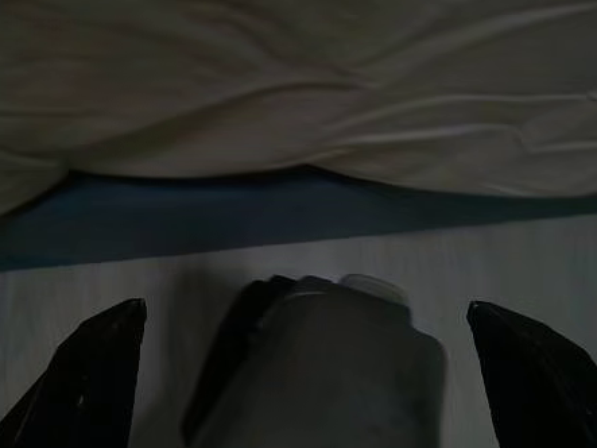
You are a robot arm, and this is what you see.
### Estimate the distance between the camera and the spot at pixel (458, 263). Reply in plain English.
It's about 0.559m away.

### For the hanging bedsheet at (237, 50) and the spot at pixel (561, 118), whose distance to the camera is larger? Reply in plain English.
The spot at pixel (561, 118), it's more distant.

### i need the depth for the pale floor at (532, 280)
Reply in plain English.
About 0.567m from the camera.

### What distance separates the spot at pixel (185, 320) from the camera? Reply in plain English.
Its depth is about 0.507m.

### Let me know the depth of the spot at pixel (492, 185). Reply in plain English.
Its depth is about 0.290m.

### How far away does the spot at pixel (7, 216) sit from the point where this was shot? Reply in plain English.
I'd say 0.288m.

